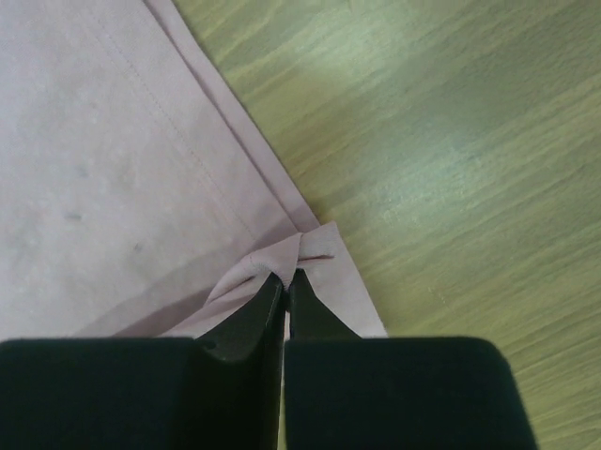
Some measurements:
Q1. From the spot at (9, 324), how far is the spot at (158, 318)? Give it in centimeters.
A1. around 8.1 centimetres

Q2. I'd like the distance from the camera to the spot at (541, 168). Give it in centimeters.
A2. around 16.8 centimetres

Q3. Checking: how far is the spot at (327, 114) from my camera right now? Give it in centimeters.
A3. around 16.0 centimetres

